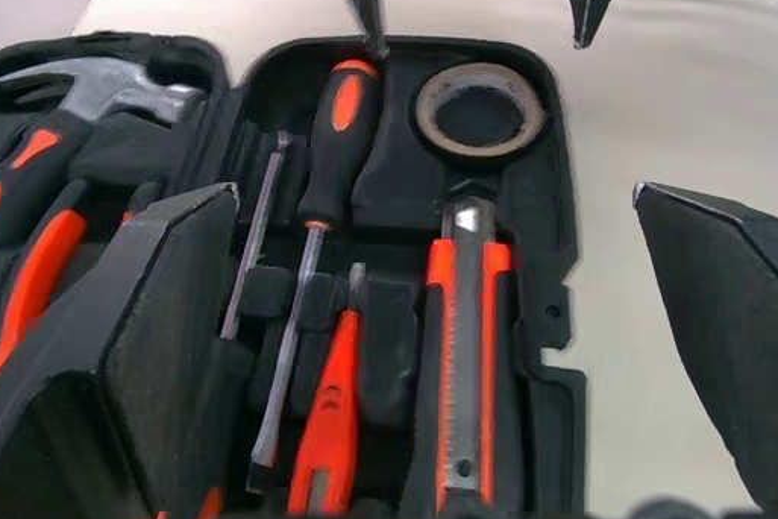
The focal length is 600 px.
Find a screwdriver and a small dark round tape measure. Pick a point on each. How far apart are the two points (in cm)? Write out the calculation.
Screwdriver: at (345, 122), depth ~ 25.4 cm
Small dark round tape measure: at (475, 76), depth ~ 26.5 cm
Gap in the image plane ~ 6.0 cm
Depth gap = 26.5 - 25.4 = 1.1 cm
Distance = sqrt(gap in the image plane**2 + depth gap**2) = sqrt(6.0**2 + 1.1**2) = 6.1 cm
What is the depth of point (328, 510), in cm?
17.0
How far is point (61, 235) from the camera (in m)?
0.236
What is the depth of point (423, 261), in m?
0.225
